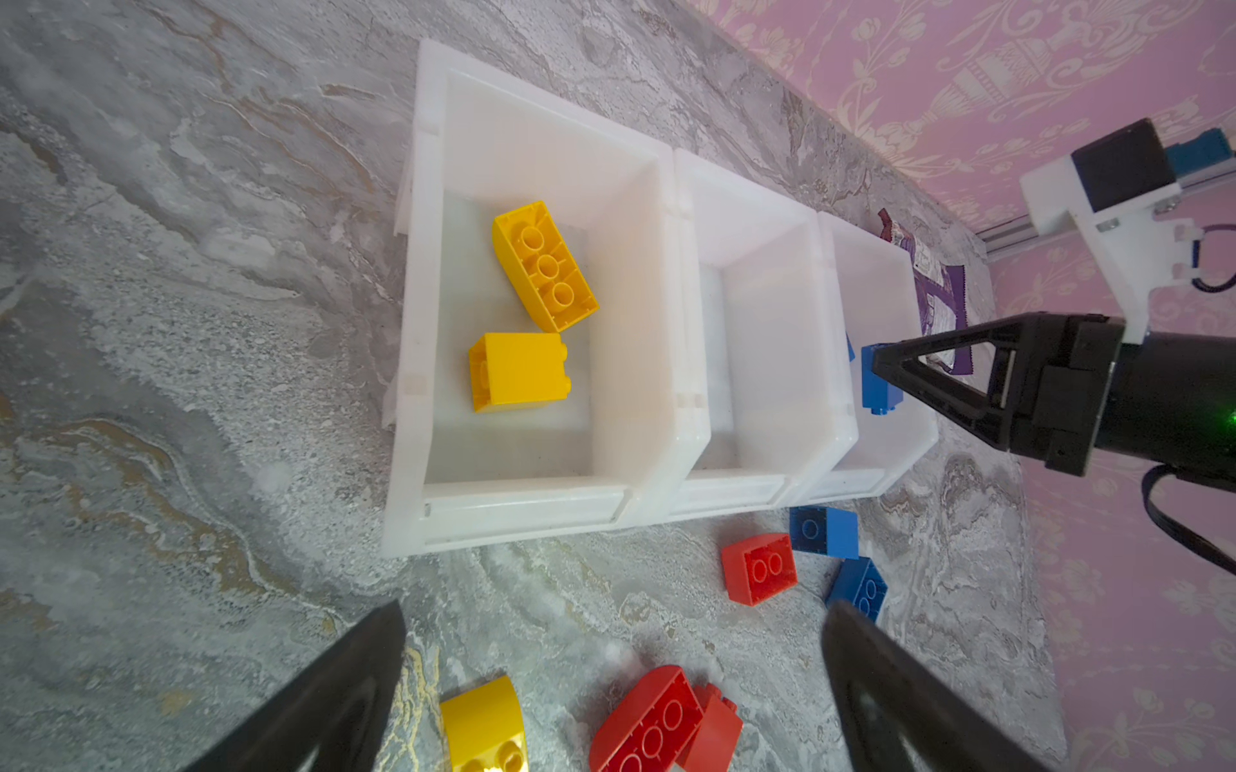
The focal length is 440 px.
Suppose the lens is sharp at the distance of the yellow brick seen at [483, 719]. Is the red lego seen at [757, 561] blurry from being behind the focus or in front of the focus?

behind the focus

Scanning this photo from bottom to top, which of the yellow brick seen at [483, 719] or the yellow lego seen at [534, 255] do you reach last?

the yellow lego

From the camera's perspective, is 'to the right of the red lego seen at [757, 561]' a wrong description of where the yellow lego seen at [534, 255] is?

yes

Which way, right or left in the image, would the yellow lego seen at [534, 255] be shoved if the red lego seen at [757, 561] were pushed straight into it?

left

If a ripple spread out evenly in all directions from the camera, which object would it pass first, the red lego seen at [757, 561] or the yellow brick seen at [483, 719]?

the yellow brick

